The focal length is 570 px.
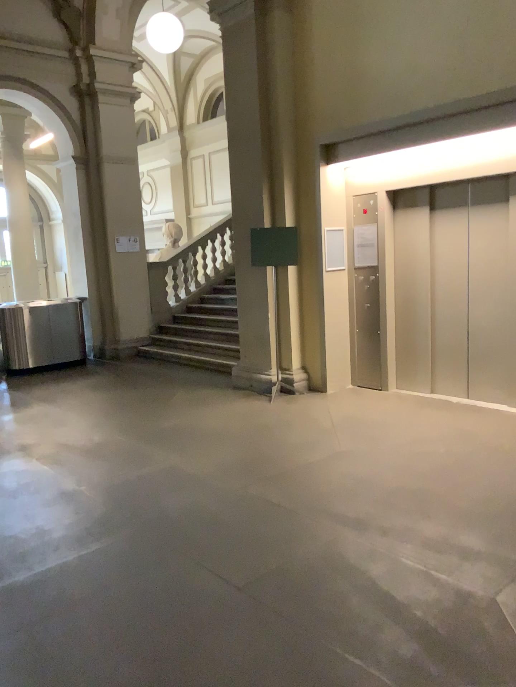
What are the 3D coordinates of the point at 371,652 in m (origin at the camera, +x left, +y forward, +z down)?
(-0.43, 2.16, 1.20)

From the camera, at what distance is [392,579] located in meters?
2.62

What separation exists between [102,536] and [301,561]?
113 centimetres

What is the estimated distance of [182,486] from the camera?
3840 mm

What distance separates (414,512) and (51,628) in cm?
198

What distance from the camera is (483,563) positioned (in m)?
2.70

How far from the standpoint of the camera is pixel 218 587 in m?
2.63

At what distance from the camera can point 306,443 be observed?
4.58 meters

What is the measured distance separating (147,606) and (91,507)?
3.92 ft

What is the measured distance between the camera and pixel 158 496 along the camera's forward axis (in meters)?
3.68

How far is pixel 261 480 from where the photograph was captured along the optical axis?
3.87 meters

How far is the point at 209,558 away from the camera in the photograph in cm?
289

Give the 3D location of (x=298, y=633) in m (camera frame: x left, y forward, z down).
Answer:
(-0.17, 2.29, 1.19)

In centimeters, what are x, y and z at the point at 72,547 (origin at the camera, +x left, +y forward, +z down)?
(99, 307, 114)

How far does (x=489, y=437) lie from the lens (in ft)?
14.6

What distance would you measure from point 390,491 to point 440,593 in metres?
1.10
